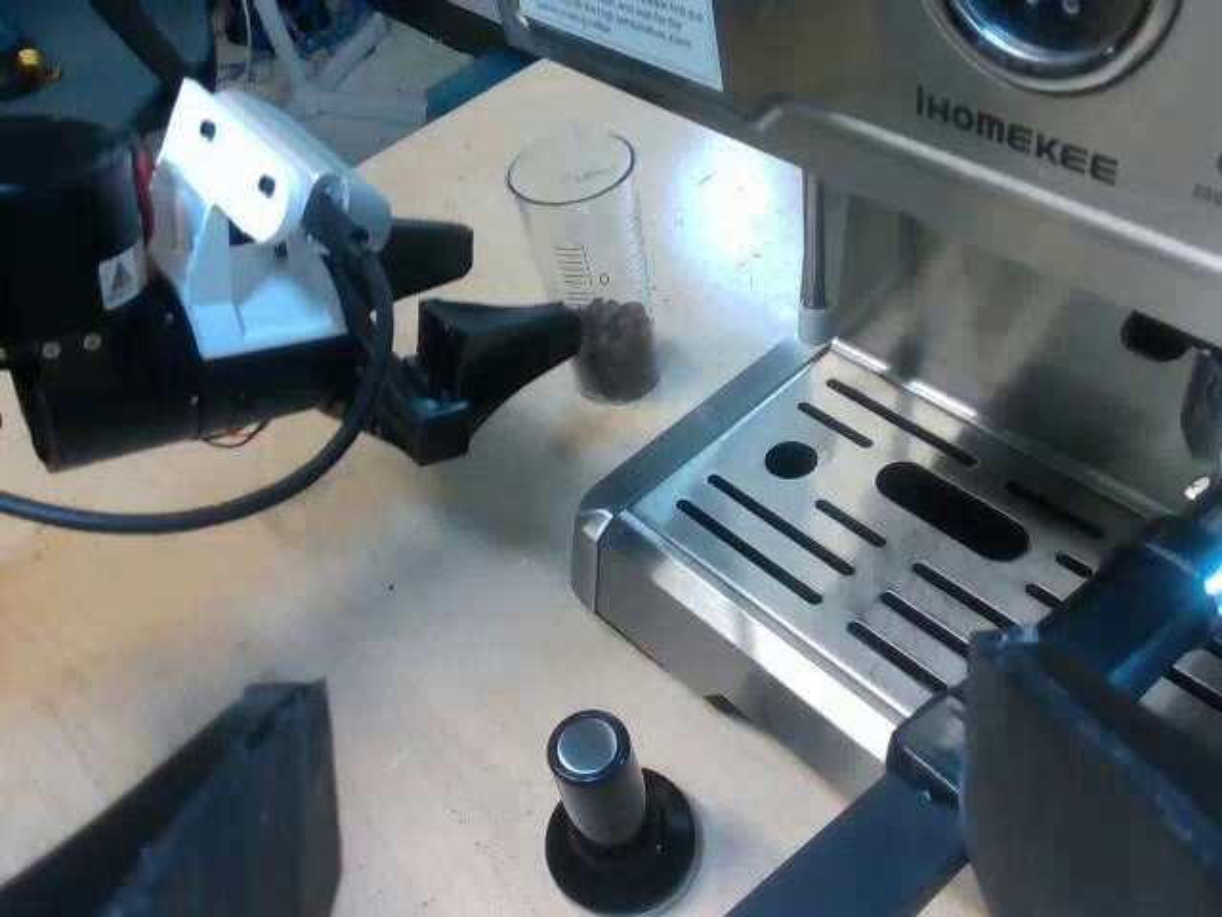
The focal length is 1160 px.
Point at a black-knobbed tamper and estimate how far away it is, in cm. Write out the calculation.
Location: (615, 803)
Edges: (554, 812), (692, 812)
Apparent size = 692 - 554 = 138 px
Physical size ≈ 4.5 cm
Depth = focal length * physical size / apparent size = 1160 * 4.5 / 138 = 37.8 cm
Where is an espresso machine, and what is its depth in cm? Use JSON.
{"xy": [1011, 136], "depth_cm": 19.2}
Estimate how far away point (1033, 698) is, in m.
0.097
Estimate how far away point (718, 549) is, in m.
0.397
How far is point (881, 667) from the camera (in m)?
0.358
